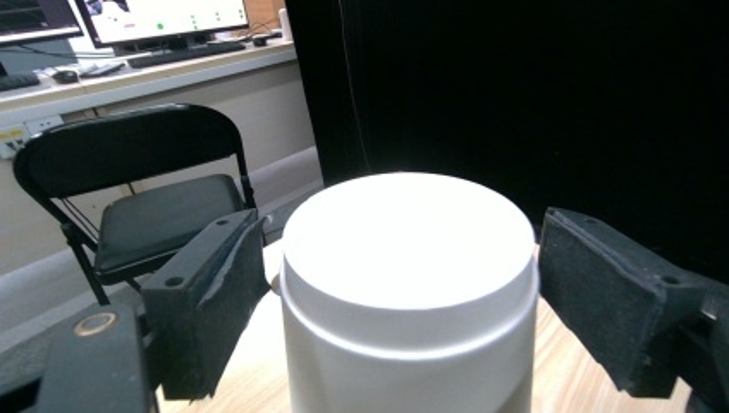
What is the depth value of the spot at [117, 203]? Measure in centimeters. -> approx. 114.0 centimeters
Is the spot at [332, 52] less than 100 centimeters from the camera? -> no
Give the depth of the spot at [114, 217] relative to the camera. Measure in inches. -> approx. 42.2 inches
